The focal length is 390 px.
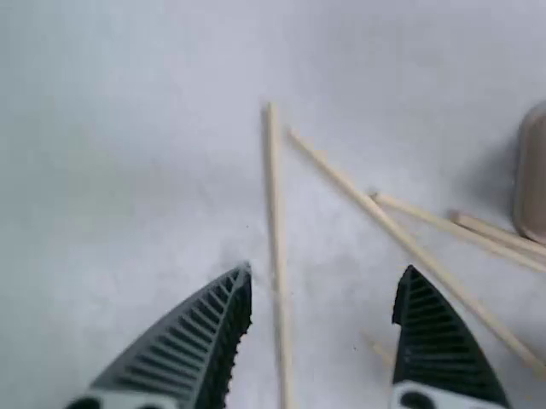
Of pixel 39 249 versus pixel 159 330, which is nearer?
pixel 159 330

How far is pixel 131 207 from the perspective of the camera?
185 mm

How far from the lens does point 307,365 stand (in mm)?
198

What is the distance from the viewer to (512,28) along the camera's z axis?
0.541 ft

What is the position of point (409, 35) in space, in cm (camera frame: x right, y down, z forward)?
(6.2, -7.1, 16.8)

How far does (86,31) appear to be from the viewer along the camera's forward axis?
17.4 cm

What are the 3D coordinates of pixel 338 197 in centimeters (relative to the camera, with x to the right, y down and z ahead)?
(3.5, -0.1, 18.1)

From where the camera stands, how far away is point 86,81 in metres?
0.177

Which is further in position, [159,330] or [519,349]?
[519,349]

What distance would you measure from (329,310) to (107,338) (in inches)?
4.44

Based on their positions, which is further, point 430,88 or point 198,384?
point 430,88

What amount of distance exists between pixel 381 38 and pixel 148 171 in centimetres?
12.0

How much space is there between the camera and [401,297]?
0.110 m

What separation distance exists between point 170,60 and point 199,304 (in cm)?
11.5

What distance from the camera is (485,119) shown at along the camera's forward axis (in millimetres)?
172

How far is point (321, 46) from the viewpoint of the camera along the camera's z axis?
0.558 ft

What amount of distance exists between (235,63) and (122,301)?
4.99 inches

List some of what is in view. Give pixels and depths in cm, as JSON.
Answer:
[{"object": "pale wooden chopstick", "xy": [273, 212], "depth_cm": 18.3}]
